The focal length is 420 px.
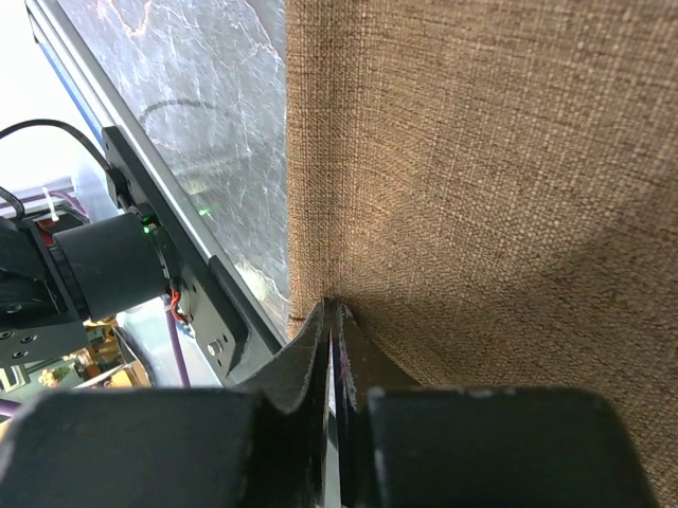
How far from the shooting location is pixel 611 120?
69 millimetres

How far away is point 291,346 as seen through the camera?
0.102 meters

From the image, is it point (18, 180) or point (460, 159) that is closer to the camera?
point (460, 159)

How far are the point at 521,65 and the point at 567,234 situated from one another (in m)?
0.033

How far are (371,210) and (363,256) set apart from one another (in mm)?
16

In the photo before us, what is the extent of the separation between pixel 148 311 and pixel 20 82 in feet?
0.947

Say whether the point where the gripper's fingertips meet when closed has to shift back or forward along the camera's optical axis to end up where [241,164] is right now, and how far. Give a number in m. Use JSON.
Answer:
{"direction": "forward", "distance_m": 0.032}

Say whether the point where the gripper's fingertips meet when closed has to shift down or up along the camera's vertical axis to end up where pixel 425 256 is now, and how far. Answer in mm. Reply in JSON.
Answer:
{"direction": "up", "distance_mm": 20}

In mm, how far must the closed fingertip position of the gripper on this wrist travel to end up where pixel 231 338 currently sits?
114

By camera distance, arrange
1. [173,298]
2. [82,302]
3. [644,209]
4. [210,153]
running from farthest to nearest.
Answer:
[173,298] > [82,302] > [210,153] > [644,209]

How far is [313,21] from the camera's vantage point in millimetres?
107

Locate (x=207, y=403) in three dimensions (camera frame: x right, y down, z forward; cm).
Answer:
(-1.1, 1.2, 3.4)

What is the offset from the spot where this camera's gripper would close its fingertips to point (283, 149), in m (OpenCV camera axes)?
(-0.018, -0.059, 0.002)

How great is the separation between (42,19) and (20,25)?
0.073 m

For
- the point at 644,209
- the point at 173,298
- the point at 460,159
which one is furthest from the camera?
the point at 173,298

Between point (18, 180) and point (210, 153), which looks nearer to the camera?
point (210, 153)

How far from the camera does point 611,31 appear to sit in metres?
0.065

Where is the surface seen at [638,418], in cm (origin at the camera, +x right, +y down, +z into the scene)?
(6.1, 3.3, 8.2)

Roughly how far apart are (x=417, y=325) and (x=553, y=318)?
4.1cm

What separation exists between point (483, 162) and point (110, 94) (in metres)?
0.303

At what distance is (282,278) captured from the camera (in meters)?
0.189

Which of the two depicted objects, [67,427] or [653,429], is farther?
[653,429]

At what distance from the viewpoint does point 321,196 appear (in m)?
0.130

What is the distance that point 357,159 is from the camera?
116 millimetres

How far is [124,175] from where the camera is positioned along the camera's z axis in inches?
11.97

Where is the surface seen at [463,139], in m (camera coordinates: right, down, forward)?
(0.027, -0.025, 0.089)

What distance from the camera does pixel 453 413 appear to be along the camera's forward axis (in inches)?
1.30
